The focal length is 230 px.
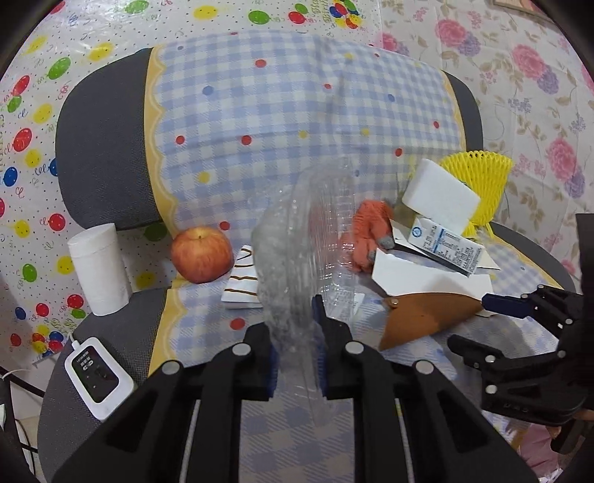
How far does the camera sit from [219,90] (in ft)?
0.730

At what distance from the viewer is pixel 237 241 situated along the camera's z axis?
12.73 inches

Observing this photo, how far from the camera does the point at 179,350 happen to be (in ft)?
0.606

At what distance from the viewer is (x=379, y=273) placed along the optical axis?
240 millimetres

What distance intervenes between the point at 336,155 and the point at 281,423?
0.313 m

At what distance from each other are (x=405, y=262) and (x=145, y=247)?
470 mm

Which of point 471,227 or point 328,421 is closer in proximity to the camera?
point 328,421

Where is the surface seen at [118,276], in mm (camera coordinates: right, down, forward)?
(-226, 33, 224)

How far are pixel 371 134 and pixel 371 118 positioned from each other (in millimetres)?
26

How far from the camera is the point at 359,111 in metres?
0.285

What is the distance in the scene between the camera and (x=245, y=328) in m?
0.209

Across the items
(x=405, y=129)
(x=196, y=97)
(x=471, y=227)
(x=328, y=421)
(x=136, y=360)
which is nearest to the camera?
(x=328, y=421)

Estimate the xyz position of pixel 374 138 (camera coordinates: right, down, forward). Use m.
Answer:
(0.119, -0.171, 0.307)

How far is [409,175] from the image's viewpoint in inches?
14.06

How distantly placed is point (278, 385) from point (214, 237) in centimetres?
19.6

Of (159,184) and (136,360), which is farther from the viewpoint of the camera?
(159,184)

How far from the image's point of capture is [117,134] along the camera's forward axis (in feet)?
0.654

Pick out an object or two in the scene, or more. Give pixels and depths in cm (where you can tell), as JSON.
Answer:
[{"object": "crumpled clear plastic container", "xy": [297, 238]}, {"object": "apple", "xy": [202, 255], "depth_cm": 25.8}, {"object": "pink bag", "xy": [538, 450]}, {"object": "brown-striped wrapper", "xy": [241, 282], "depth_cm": 25.3}, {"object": "white charger box", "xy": [98, 375]}, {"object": "white paper roll", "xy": [98, 268]}]
